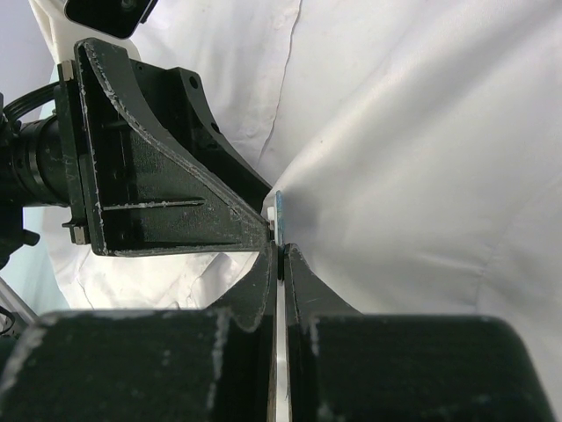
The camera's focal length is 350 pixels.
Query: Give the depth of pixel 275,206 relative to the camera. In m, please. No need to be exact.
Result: around 0.15 meters
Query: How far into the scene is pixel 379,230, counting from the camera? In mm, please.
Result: around 153 millimeters
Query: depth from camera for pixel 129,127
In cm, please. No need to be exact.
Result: around 16 centimeters
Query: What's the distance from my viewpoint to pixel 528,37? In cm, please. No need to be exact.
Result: around 13 centimeters
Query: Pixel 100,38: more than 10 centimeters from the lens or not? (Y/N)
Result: Y
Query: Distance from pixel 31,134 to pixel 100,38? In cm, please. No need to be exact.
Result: around 7 centimeters
